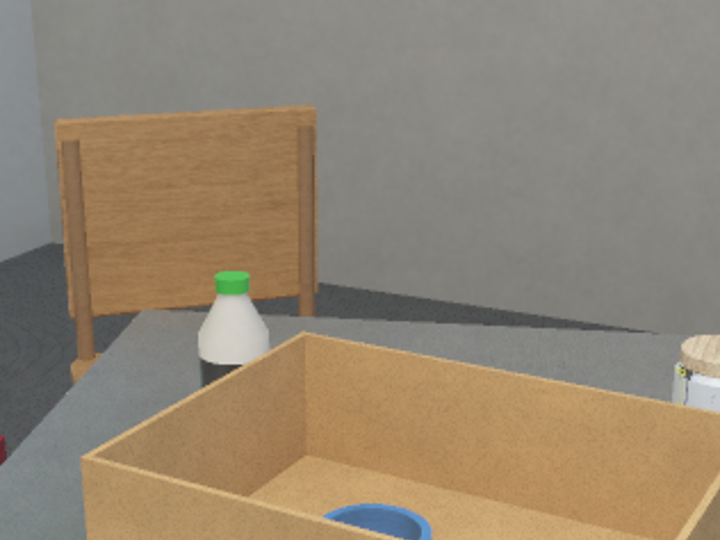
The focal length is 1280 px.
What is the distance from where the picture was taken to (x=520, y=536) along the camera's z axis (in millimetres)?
1014

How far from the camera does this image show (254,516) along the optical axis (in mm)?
817

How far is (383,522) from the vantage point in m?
1.01

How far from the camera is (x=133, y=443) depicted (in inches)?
36.35

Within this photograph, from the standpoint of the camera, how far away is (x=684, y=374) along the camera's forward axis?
100.8 centimetres

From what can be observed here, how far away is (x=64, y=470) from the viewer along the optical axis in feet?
3.73
